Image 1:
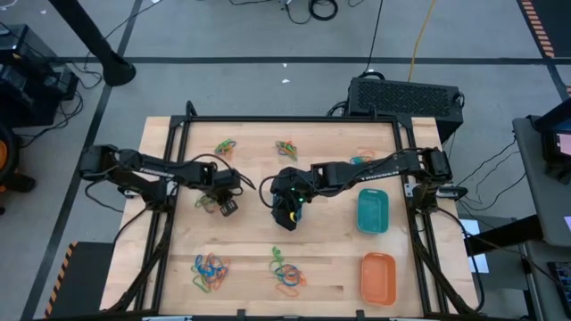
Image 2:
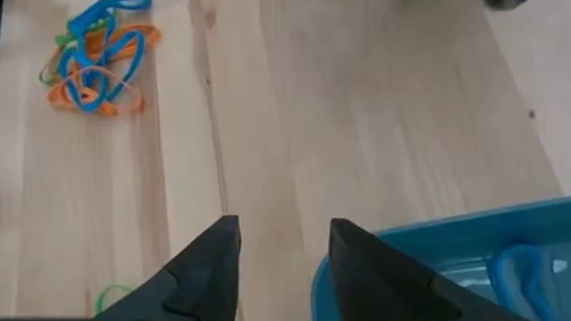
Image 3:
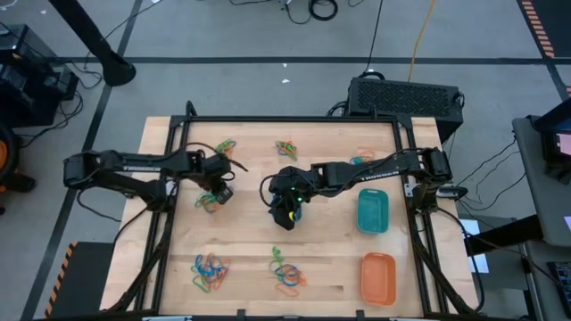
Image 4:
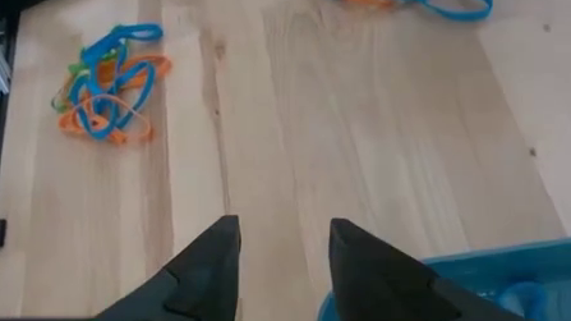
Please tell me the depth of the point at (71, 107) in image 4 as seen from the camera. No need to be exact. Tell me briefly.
It's roughly 0.36m from the lens.
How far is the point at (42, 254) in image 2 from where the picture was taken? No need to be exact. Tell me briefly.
Roughly 0.31m from the viewpoint.
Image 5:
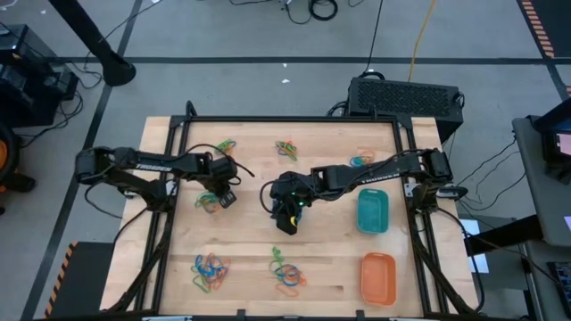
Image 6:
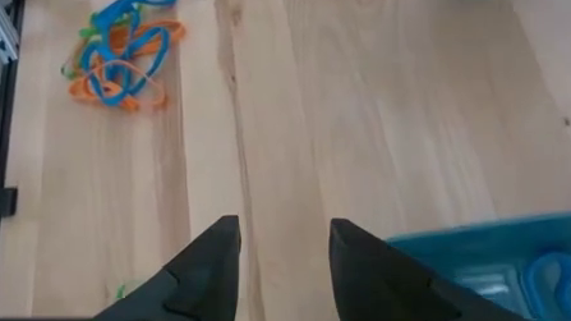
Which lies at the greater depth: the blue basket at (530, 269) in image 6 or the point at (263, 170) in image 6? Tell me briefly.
Looks like the point at (263, 170) in image 6.
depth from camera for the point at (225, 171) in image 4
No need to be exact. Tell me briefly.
Somewhere near 0.30m.
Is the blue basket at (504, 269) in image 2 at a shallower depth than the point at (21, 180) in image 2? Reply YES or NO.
YES
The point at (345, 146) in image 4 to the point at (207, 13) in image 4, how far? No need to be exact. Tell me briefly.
My estimate is 0.18m.
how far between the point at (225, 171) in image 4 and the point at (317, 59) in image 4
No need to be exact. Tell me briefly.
Close to 0.11m.
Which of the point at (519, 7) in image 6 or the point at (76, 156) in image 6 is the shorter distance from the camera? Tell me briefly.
Looks like the point at (519, 7) in image 6.
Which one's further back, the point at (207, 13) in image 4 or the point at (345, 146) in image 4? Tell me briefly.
I'd go with the point at (207, 13) in image 4.
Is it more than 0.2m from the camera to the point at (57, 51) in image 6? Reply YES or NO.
YES
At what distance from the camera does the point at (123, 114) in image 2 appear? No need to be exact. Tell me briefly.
The point at (123, 114) in image 2 sits about 0.33m away.
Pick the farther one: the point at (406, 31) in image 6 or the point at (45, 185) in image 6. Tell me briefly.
The point at (45, 185) in image 6 is the farther one.
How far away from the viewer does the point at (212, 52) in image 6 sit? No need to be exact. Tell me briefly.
Estimated at 0.33m.
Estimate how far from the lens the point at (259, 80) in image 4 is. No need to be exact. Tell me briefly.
It's 0.32m away.
